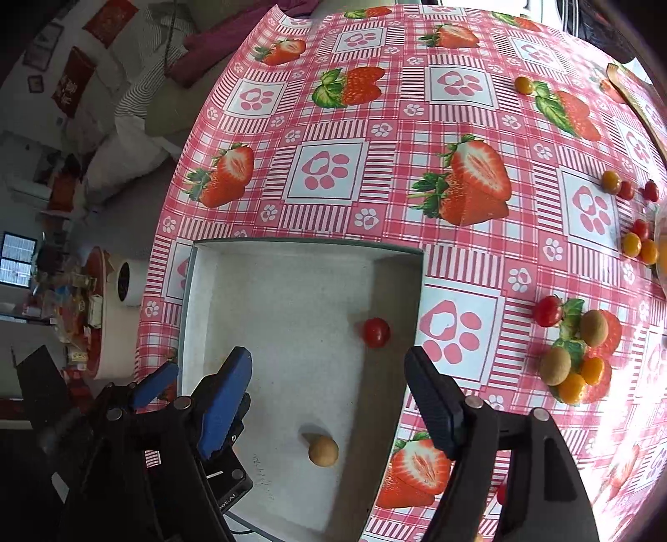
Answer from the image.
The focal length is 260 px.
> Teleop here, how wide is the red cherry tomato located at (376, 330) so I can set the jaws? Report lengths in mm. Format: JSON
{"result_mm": 19}
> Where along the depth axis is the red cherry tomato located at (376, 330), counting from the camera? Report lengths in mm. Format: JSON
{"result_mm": 174}
